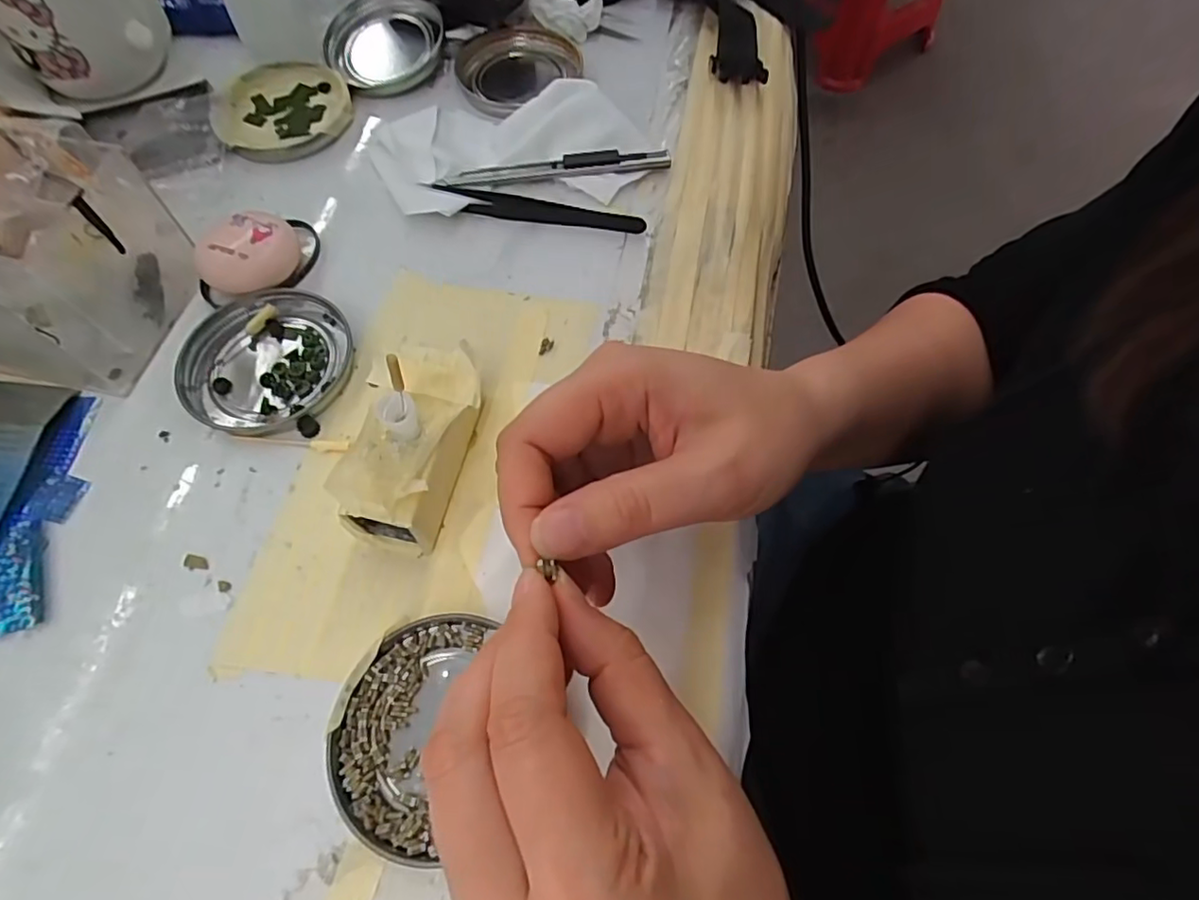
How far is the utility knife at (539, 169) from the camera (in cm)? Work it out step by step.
Edge pixels: (439, 181), (671, 157)
True size parallel to the image plane ~ 13.2 cm
Size in pixels = sqrt((671 - 439)**2 + (181 - 157)**2) = 233 px
Focal length ~ 610 px
Distance from the camera = focal length * true size / size in pixels = 610 * 13.2 / 233 = 34.6 cm
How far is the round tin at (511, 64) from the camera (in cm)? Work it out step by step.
Edge pixels: (465, 93), (568, 39)
True size parallel to the image plane ~ 7.6 cm
Size in pixels = sqrt((568 - 465)**2 + (93 - 39)**2) = 116 px
Distance from the camera = focal length * true size / size in pixels = 610 * 7.6 / 116 = 40.0 cm
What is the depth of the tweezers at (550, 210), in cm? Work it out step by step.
Edge pixels: (428, 187), (641, 218)
True size parallel to the image plane ~ 11.8 cm
Size in pixels = sqrt((641 - 428)**2 + (218 - 187)**2) = 215 px
Distance from the camera = focal length * true size / size in pixels = 610 * 11.8 / 215 = 33.5 cm
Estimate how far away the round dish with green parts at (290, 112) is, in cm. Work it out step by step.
Edge pixels: (210, 112), (354, 112)
True size parallel to the image plane ~ 8.8 cm
Size in pixels = 354 - 210 = 144 px
Distance from the camera = focal length * true size / size in pixels = 610 * 8.8 / 144 = 37.3 cm
